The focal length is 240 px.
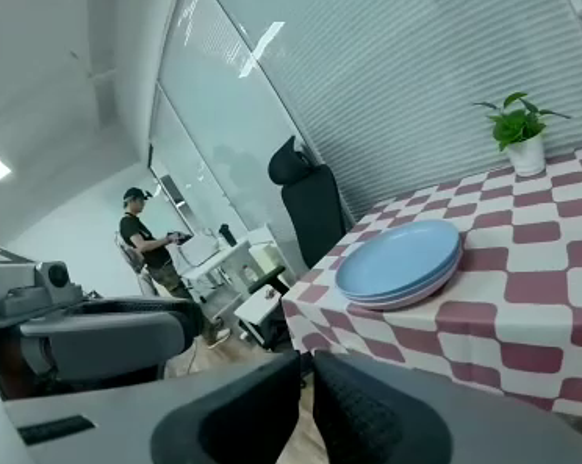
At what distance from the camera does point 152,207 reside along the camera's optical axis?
3.434m

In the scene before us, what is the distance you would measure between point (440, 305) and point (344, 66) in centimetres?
86.7

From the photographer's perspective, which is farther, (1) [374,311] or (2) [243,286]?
(2) [243,286]

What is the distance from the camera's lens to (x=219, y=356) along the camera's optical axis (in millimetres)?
2036

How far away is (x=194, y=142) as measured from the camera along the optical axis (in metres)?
1.876

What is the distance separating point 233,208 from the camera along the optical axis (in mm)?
2014

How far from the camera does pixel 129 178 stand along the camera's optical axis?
3.301 metres

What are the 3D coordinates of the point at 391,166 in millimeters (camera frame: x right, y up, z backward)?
(404, 266, -880)

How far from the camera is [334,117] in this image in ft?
3.054

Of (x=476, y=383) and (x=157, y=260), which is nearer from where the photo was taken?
(x=476, y=383)

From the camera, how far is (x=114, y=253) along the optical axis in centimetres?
301.3

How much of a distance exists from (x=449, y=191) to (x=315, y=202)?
55.7cm

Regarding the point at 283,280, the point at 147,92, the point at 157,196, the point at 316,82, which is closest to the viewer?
the point at 316,82

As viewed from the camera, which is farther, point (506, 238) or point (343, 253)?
point (343, 253)

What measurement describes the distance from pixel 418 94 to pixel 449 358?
772 millimetres

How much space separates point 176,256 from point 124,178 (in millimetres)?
2054

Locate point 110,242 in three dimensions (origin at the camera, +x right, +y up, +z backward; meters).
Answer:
(-2.642, -0.154, -3.001)

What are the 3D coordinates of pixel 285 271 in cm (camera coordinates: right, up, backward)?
(-3.6, -25.4, -151.2)

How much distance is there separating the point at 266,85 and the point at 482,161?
983mm

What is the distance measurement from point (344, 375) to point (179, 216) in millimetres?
4016

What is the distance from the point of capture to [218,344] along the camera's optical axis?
227.5 centimetres

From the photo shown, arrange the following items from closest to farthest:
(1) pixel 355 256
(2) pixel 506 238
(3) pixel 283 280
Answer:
(2) pixel 506 238 → (1) pixel 355 256 → (3) pixel 283 280

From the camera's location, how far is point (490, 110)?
20.73 inches
